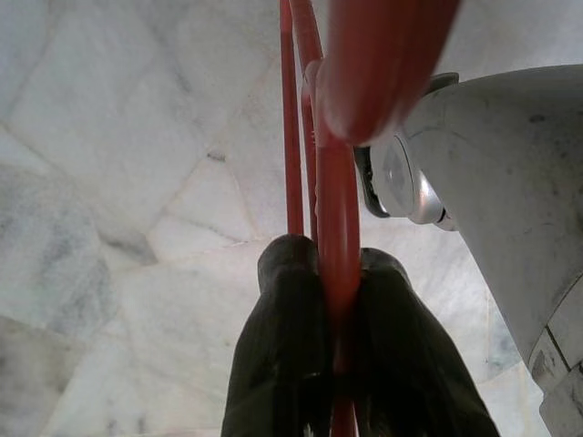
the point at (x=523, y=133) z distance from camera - 0.128 m
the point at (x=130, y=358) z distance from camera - 0.738 m
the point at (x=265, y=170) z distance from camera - 0.621 m
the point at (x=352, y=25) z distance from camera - 0.069 m
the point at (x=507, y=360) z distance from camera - 0.688 m
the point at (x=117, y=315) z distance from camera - 0.715 m
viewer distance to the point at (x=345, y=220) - 0.074 m
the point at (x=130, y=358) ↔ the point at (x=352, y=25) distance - 0.818 m
